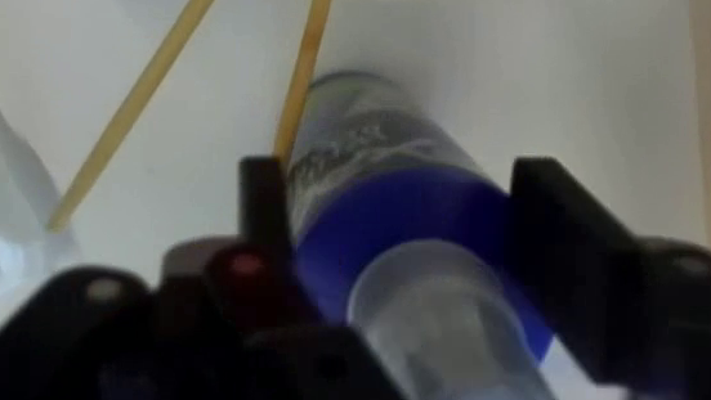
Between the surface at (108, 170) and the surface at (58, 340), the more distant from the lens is the surface at (108, 170).
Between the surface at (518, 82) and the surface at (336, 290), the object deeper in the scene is the surface at (518, 82).
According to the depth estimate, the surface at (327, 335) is 10.5 cm from the camera.
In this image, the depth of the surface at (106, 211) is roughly 31.1 cm.
